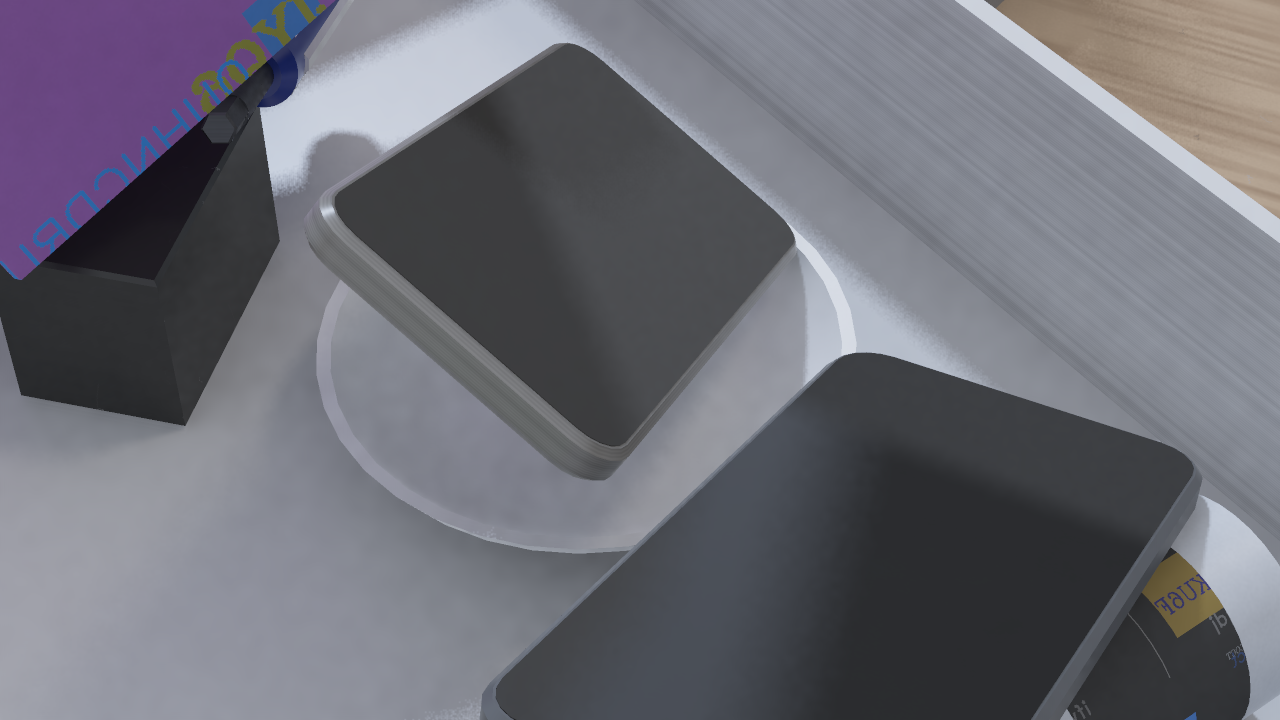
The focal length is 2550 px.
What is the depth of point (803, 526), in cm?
43.7
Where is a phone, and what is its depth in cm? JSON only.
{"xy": [557, 254], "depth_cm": 47.3}
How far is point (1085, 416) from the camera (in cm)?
55.2
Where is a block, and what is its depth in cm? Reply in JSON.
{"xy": [148, 283], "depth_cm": 52.1}
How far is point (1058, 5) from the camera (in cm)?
65.6
